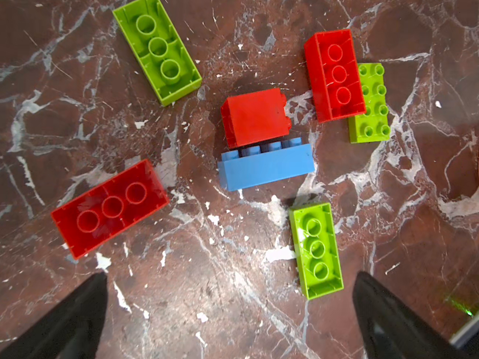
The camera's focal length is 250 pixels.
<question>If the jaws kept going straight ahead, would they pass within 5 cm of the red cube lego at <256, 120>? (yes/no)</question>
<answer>Yes.</answer>
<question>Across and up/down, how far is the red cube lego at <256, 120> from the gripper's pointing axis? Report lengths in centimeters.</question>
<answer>right by 2; up by 3</answer>
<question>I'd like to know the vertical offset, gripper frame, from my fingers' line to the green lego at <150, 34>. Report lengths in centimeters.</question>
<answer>up by 8</answer>
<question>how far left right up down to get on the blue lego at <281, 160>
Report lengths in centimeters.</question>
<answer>right by 4; up by 0</answer>
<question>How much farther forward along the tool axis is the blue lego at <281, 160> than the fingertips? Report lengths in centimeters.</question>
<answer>9</answer>
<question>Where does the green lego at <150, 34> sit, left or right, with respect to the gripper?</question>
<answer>left</answer>
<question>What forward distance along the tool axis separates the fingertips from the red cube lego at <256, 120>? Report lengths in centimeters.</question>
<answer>10</answer>
